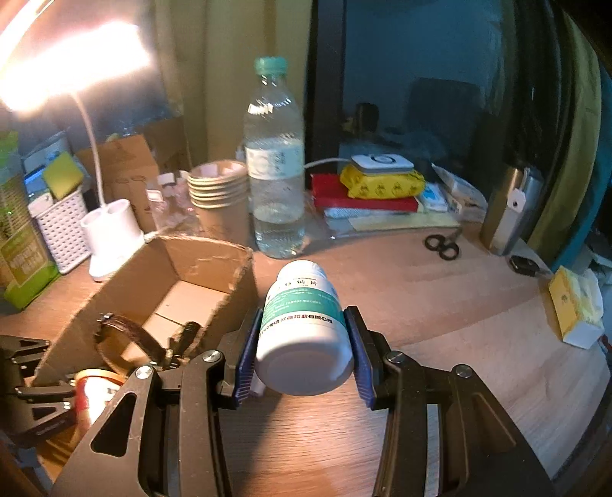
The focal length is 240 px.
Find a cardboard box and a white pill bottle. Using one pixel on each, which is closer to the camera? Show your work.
Cardboard box: at (226, 302), depth ≈ 15.8 cm
White pill bottle: at (302, 329), depth ≈ 8.4 cm
Depths: 8.4 < 15.8
Closer to the camera: white pill bottle
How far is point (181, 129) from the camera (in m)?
0.34
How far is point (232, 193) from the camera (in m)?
0.24
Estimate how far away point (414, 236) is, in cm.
34.1
